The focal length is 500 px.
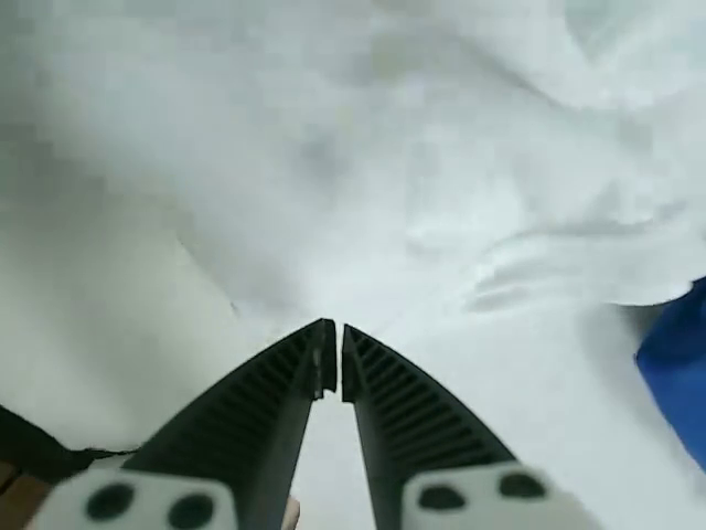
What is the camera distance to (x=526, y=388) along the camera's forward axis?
205 mm

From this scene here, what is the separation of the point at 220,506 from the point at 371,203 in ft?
0.377

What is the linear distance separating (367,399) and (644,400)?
6.03 inches

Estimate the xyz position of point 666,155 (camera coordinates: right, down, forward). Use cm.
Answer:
(9.2, -3.3, 15.1)

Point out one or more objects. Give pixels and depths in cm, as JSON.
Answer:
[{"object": "white shirt", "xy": [442, 167], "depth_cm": 16.0}]

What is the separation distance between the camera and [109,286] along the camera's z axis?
0.198m

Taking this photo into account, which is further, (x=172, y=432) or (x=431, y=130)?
(x=431, y=130)

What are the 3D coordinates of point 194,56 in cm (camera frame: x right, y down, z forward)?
(-5.1, -6.2, 14.9)

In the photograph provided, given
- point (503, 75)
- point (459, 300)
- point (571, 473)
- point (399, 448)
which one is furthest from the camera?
point (571, 473)

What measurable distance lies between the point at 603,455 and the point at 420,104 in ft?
0.577

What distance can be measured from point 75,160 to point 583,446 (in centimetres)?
23.2

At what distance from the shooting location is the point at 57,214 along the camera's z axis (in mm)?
182

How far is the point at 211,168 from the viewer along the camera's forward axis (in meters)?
0.167

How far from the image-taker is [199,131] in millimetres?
161

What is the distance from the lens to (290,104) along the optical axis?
15.4 centimetres

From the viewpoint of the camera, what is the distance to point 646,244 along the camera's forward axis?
16.7cm

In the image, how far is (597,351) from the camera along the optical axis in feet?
0.630

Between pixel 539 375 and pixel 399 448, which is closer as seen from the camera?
pixel 399 448
